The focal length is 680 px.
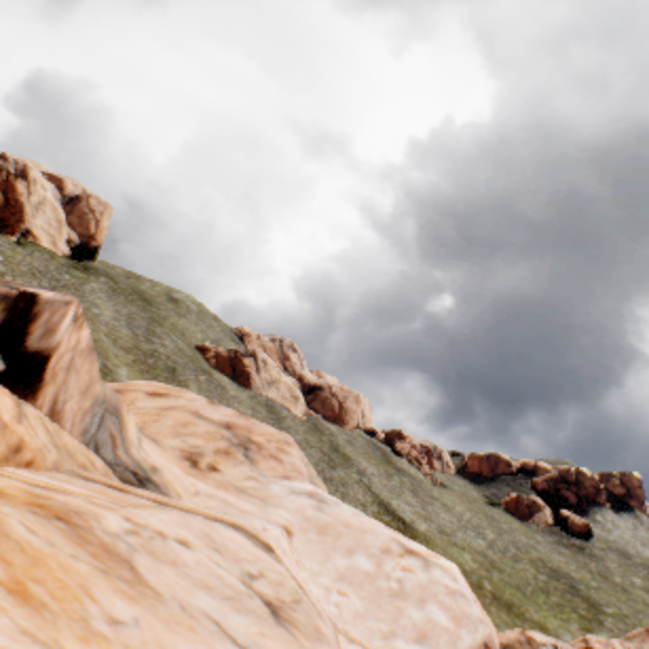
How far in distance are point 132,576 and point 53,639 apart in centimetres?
158

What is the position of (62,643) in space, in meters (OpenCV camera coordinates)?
(-1.77, 2.19, 5.33)

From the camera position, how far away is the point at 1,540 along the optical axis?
6173 mm

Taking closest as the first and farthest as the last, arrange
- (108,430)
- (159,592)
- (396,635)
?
(159,592) → (108,430) → (396,635)

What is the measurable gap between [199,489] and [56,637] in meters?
15.8

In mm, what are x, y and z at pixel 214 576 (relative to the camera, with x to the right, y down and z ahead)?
(-1115, 2709, 8045)

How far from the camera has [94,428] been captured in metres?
15.6

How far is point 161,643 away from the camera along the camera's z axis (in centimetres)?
607

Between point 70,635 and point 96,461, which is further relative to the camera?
point 96,461

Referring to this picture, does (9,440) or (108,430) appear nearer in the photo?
(9,440)

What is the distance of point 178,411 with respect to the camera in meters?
27.2

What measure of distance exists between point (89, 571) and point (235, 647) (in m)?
1.48

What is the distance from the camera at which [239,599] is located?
7810mm

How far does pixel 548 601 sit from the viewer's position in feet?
224

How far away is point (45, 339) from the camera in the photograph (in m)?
12.7

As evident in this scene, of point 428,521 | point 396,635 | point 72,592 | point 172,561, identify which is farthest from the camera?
point 428,521

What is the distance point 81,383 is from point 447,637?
11.7 meters

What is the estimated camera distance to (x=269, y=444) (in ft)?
87.7

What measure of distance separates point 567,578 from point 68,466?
76.9 m

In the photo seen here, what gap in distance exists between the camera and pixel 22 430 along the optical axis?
976 cm

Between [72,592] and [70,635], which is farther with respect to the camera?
[72,592]

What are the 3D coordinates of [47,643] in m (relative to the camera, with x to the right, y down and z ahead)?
(-1.84, 2.15, 5.24)

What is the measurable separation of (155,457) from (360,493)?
59.3 m
